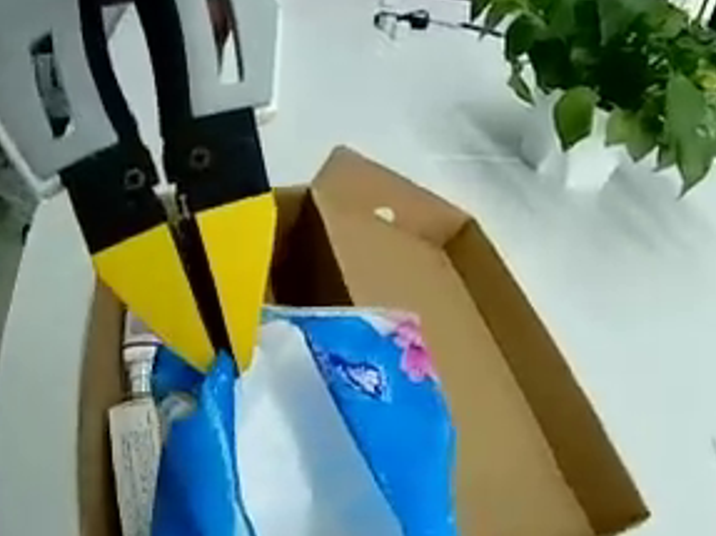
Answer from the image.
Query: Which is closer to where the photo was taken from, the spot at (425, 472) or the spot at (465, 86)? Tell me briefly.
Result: The spot at (425, 472) is nearer the lens.
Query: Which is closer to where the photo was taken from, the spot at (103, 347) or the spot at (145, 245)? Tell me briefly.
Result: The spot at (145, 245) is nearer the lens.
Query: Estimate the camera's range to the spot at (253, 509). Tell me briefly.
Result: I'd say 12.3 centimetres.
